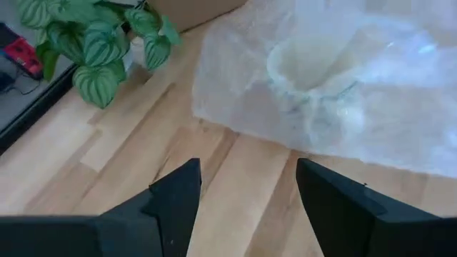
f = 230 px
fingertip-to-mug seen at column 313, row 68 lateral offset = Right 6.8 centimeters
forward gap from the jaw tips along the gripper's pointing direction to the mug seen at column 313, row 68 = 12.7 centimeters
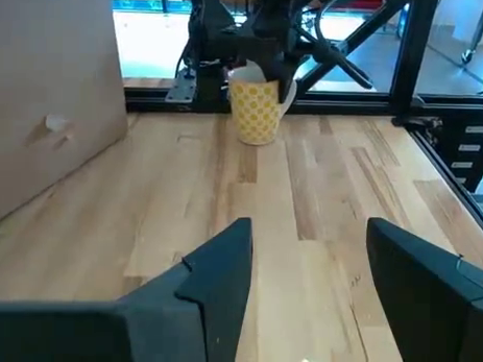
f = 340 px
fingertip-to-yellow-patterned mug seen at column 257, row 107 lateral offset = Left 4.8 centimeters
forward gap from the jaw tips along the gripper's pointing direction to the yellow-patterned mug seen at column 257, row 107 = 40.2 centimeters
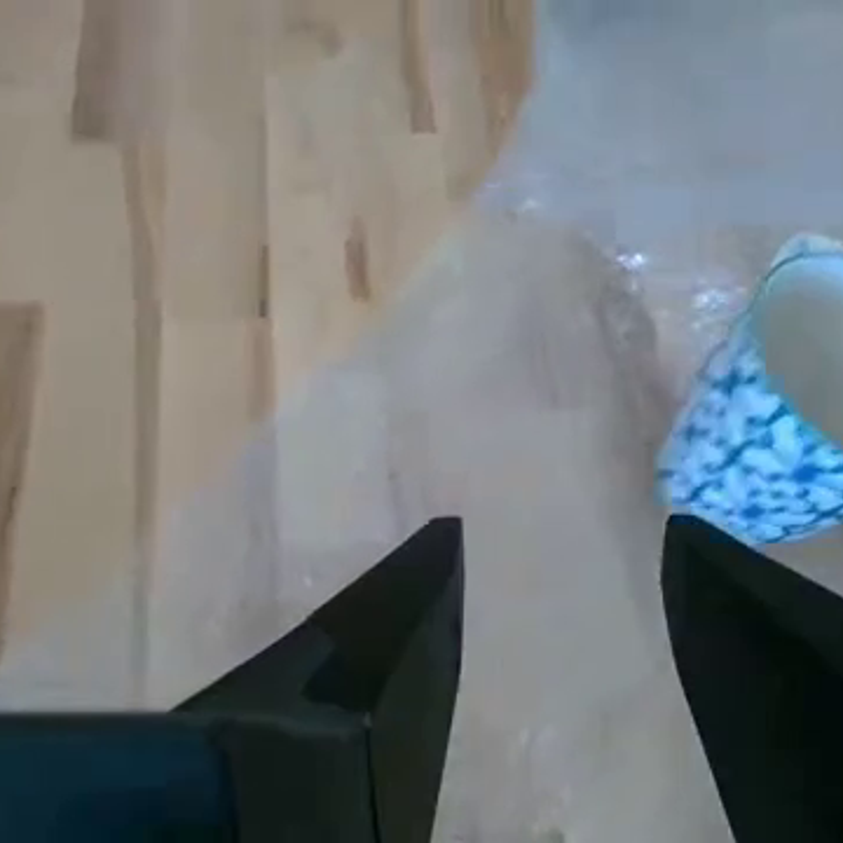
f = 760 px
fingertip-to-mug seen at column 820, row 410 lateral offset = Right 9.4 centimeters
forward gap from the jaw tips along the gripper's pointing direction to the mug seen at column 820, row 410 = 13.7 centimeters
